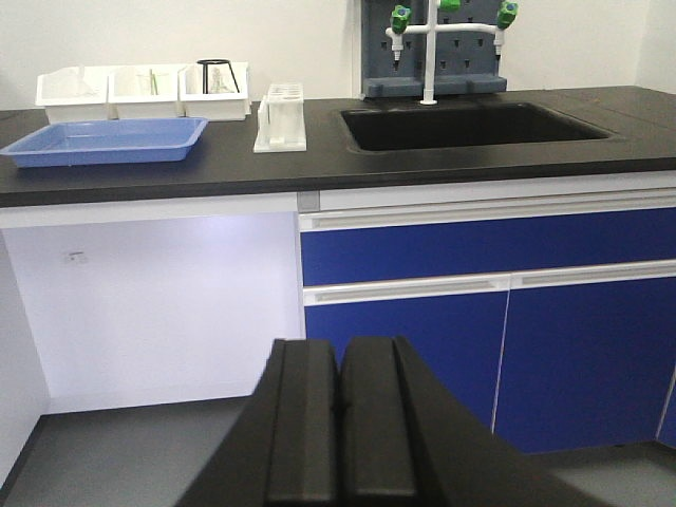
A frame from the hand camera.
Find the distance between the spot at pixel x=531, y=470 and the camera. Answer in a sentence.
The spot at pixel x=531, y=470 sits about 7.2 cm away.
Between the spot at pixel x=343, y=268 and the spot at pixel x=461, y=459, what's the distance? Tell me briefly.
Best guess: 86.4 cm.
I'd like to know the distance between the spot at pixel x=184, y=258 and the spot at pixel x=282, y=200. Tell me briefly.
Roughly 51.4 cm in a straight line.
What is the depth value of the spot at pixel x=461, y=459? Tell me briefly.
Somewhere near 7.3 cm.
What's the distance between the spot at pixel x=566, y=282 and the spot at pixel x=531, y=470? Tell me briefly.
About 100.7 cm, straight-line.
